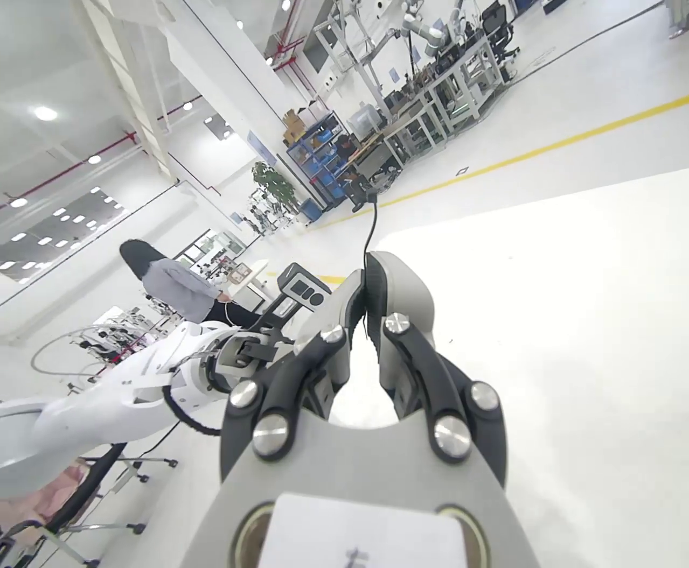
Operator: Tell me by how much the surface at (230, 102) is farther from the camera than the surface at (500, 70).
A) 1.09 m
B) 0.63 m
Robot: A)
Operator: What's the camera depth reading for the surface at (396, 363)?
A) 0.08 m
B) 0.13 m
C) 0.20 m
Robot: A)
Operator: Compute the depth of the surface at (124, 426) in camera coordinates.
A) 0.22 m
B) 0.09 m
C) 0.34 m
D) 0.14 m
Robot: C)
